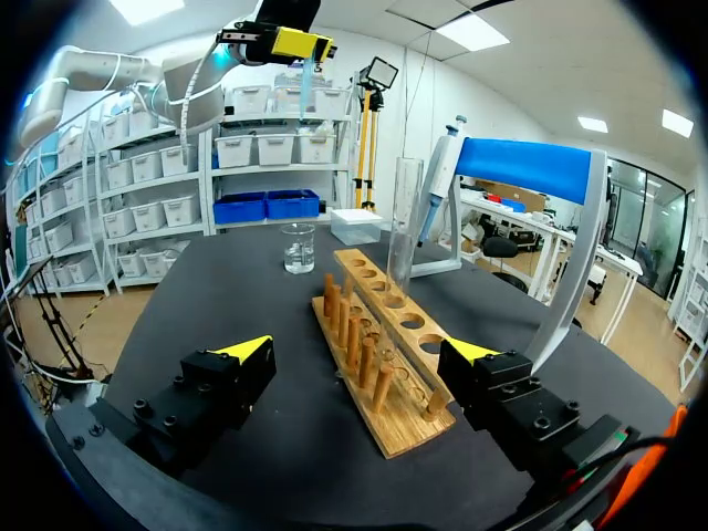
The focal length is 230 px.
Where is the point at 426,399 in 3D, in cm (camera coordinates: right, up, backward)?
(6.2, -13.0, -18.0)

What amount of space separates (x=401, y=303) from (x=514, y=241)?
3.397m

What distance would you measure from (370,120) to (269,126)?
101.9cm

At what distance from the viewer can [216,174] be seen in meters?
1.435

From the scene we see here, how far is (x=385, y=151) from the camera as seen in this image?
2.405 metres

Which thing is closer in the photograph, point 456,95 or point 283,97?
point 283,97

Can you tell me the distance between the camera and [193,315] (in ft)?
0.926

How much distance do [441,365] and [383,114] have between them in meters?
2.707

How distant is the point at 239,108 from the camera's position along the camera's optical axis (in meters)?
1.307

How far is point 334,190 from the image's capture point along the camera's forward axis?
2300 mm

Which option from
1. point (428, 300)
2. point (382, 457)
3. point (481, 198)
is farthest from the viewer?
point (481, 198)

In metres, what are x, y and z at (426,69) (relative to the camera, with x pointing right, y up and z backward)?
(0.868, 2.435, -2.171)

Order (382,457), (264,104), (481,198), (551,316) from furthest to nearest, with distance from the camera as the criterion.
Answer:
1. (481,198)
2. (264,104)
3. (551,316)
4. (382,457)

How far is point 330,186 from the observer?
7.665 ft

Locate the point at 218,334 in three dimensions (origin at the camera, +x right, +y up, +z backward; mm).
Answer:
(-186, -101, -257)

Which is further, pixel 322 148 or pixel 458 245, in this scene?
pixel 322 148

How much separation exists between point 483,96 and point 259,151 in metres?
3.404

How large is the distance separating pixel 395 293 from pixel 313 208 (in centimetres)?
166.9

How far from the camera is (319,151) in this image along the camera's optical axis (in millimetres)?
1634

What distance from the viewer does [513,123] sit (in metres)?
3.016

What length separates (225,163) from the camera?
141.2cm

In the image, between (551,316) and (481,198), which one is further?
(481,198)

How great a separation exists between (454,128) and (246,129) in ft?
6.841
